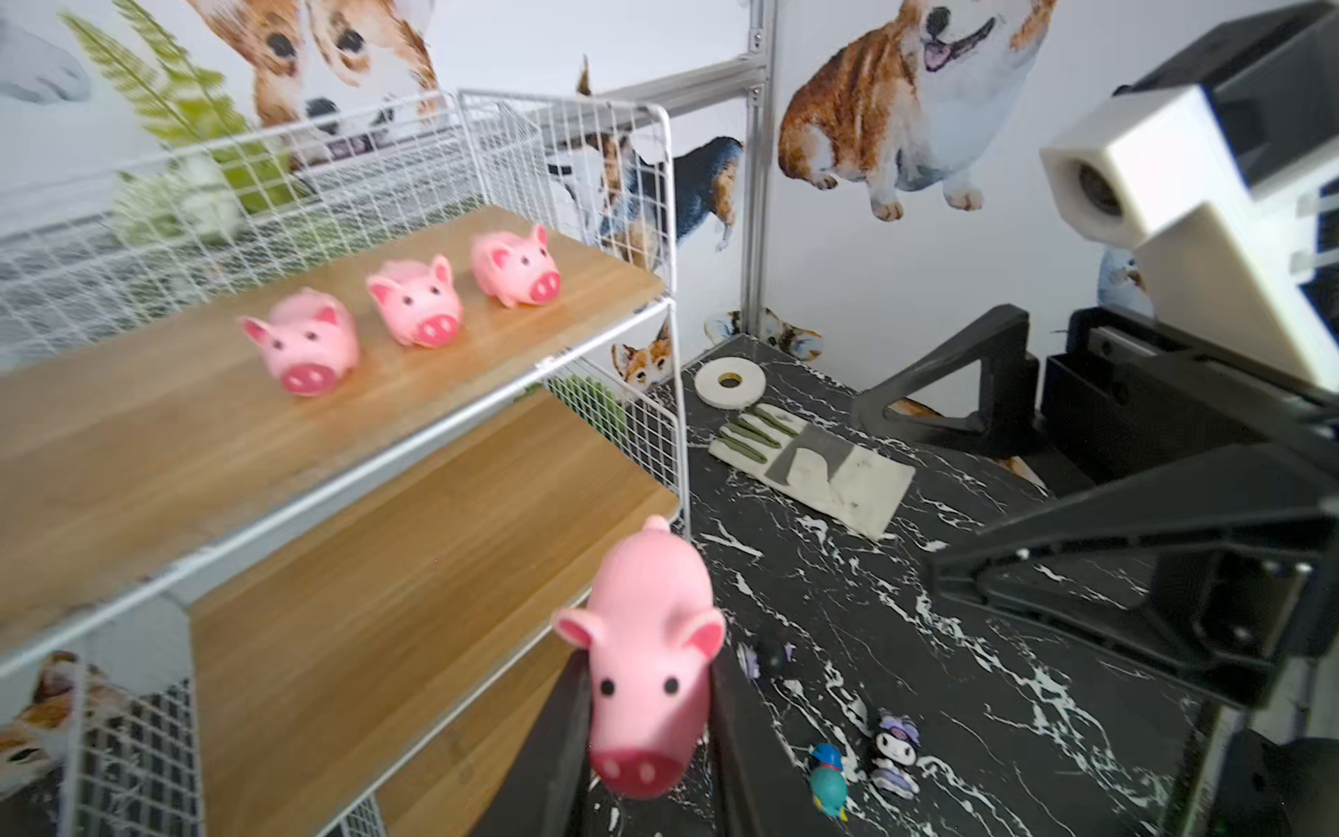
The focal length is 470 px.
The breadth of the white tape roll at (x=732, y=381) is about 5 inches.
The range from the camera to the white tape roll at (x=732, y=381) is 32 inches.
The distance from the white tape roll at (x=732, y=381) to the pink pig at (x=648, y=626) is 30 inches.
